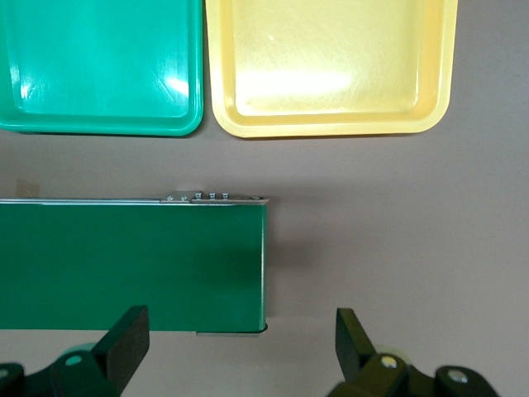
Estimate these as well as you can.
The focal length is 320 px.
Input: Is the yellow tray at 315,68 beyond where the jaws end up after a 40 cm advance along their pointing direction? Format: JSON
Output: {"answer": false}
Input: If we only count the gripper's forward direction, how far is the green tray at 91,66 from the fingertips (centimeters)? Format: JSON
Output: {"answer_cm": 23.6}
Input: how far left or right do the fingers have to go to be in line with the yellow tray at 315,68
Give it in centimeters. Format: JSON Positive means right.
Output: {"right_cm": 7.0}
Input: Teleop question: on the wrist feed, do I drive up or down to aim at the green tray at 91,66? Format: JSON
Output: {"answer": "up"}
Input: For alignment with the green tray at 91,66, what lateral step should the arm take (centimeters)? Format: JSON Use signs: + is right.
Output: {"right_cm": -19.4}
